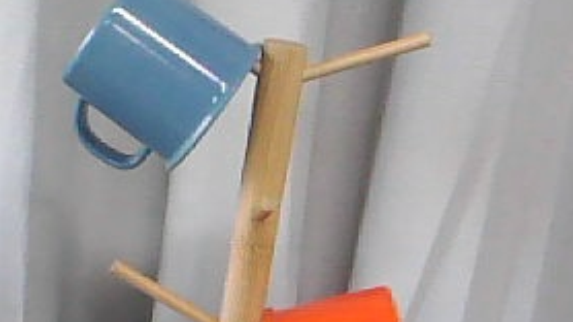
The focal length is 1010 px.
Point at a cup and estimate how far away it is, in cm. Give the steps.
Location: (157, 67)
Opposite edges: (85, 38), (209, 124)
Span in pixels = sqrt((209 - 85)^2 + (124 - 38)^2) = 151 px
True span: about 6.7 cm
Distance from the camera = focal length * true span / span in pixels = 1010 * 6.7 / 151 = 44.8 cm
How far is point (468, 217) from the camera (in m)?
0.641
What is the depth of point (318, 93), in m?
0.656
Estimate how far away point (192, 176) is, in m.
0.683
